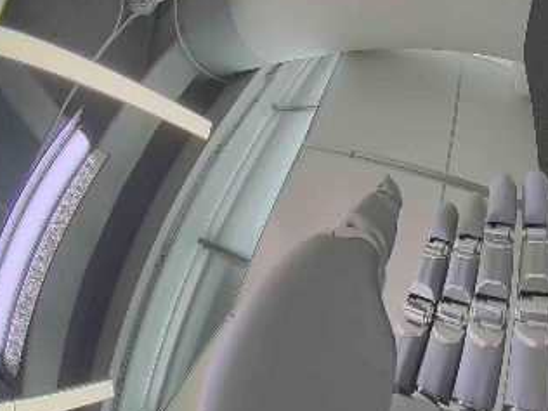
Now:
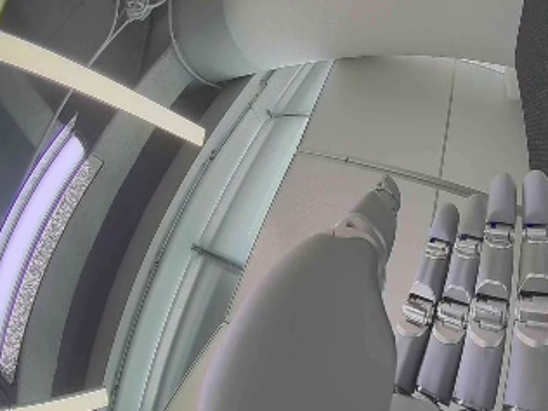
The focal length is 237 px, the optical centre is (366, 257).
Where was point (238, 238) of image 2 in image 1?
[244, 231]
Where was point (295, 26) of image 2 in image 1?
[301, 20]
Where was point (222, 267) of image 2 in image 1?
[228, 261]
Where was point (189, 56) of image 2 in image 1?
[195, 50]
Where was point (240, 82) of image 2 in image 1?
[246, 75]
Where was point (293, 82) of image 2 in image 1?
[300, 75]
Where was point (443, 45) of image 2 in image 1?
[450, 39]
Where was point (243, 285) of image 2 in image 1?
[248, 279]
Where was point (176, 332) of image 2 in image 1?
[181, 324]
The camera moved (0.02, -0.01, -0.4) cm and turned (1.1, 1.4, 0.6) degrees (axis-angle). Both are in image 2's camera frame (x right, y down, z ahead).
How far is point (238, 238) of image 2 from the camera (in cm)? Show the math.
Same point in image 1: (244, 231)
Lens distortion: too large to triangulate
Depth ≈ 177.1 cm
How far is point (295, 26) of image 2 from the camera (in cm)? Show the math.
Same point in image 1: (301, 20)
Lens distortion: too large to triangulate
Depth ≈ 116.1 cm
